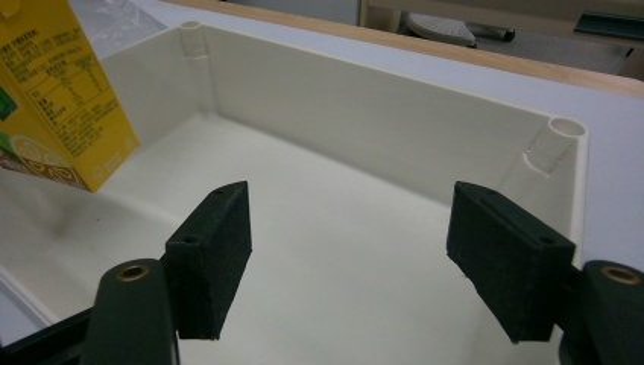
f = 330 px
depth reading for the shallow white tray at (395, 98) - 212mm.
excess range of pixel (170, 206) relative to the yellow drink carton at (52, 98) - 88mm.
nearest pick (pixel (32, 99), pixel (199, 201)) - Pixel (32, 99).
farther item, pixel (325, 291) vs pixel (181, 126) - Pixel (181, 126).
